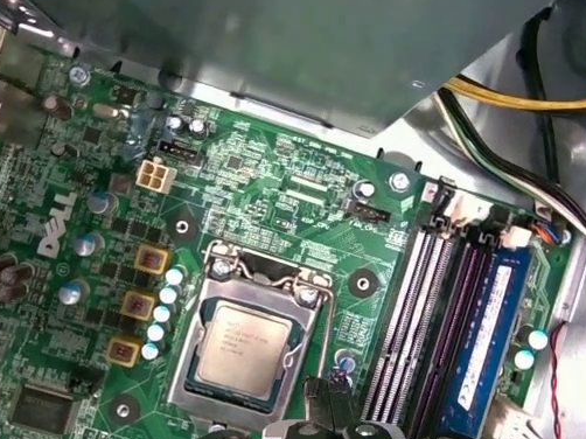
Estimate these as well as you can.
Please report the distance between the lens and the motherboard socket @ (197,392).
about 17.8 cm

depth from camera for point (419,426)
about 18.1 cm

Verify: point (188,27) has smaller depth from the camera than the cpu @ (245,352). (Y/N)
Y

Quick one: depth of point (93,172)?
about 18.1 cm

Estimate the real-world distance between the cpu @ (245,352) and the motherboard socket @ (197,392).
about 2.4 cm

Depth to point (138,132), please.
about 18.1 cm

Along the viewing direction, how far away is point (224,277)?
about 18.0 cm

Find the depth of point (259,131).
about 18.5 cm

